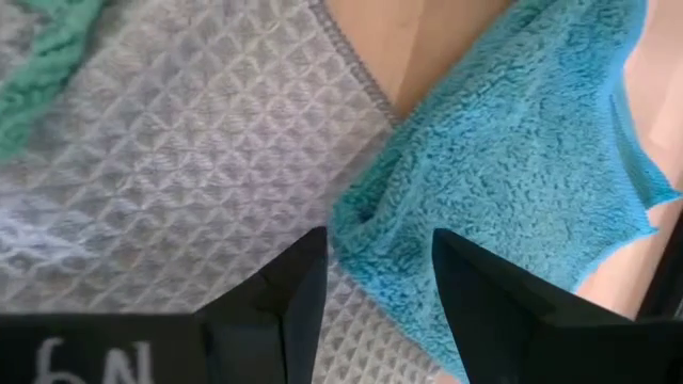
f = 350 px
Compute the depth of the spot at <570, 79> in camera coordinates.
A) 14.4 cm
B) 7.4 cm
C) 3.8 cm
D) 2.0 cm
A) 14.4 cm
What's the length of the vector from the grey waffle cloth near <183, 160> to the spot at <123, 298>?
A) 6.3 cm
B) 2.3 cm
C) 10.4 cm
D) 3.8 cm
D) 3.8 cm
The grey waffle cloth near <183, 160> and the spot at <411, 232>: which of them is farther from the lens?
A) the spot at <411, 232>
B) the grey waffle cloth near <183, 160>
A) the spot at <411, 232>
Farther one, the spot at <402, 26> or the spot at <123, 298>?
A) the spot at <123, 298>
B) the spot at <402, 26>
B) the spot at <402, 26>
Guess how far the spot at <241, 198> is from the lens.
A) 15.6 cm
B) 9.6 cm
B) 9.6 cm
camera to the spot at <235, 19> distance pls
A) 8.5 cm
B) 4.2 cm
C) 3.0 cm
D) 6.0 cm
A) 8.5 cm
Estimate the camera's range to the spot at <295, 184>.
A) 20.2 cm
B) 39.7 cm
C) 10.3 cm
C) 10.3 cm
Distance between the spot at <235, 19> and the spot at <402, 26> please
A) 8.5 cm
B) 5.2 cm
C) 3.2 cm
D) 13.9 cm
B) 5.2 cm
